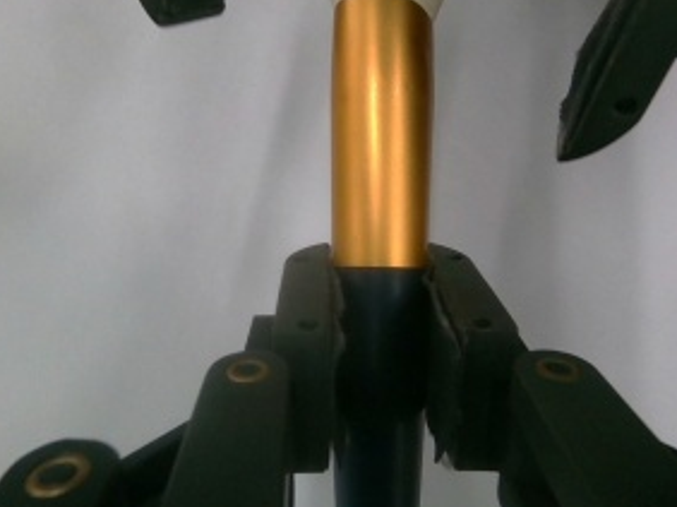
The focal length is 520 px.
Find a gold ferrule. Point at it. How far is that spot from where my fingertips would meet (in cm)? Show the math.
Where the fingertips would meet: pixel (369, 289), depth ≈ 11.4 cm
Gold ferrule: pixel (382, 68), depth ≈ 7.6 cm
Ahead = object depth − fingertip depth = 7.6 − 11.4 = -3.8 cm
Right of the fingertips ≈ -0.1 cm
Down from the fingertips ≈ -3.5 cm
Distance = √(ahead² + right² + down²) = √((-3.8)² + (-0.1)² + (-3.5)²) = 5.2 cm
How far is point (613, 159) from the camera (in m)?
0.192
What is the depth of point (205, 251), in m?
0.164
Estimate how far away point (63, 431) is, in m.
0.141
